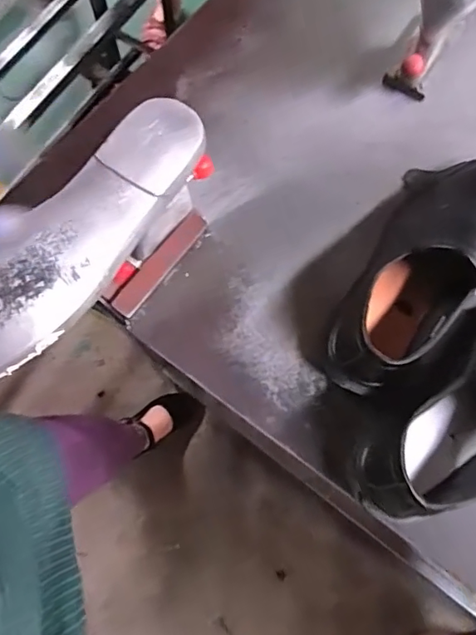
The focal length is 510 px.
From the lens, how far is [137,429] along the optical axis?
3.889ft

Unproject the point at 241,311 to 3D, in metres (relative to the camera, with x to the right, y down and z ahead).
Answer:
(0.004, -0.008, 0.565)

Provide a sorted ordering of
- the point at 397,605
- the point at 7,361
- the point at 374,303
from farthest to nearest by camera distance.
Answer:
the point at 397,605 > the point at 374,303 > the point at 7,361

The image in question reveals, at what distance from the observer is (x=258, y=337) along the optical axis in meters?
0.56

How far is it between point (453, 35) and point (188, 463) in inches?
39.83

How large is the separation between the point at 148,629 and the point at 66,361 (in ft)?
2.04

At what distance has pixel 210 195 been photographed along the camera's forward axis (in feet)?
1.95

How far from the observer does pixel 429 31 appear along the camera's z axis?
530 mm

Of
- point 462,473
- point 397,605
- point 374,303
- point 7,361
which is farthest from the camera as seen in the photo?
point 397,605

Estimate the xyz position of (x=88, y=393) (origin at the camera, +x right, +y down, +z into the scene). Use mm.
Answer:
(-364, 183, 1271)

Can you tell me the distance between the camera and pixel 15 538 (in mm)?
506

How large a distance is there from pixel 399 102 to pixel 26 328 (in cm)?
52.1

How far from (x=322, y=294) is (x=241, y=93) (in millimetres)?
290

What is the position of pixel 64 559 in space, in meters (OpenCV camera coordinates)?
(-0.212, 0.296, 0.651)

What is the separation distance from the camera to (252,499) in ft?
4.06

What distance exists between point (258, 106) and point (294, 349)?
315mm

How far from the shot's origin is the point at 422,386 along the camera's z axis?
50.3 centimetres

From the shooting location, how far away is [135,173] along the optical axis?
41.0 centimetres

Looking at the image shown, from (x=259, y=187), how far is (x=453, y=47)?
1.067ft

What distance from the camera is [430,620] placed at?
3.810 ft

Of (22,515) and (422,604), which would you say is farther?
(422,604)

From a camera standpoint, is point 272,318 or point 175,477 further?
point 175,477

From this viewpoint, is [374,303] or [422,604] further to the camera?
[422,604]
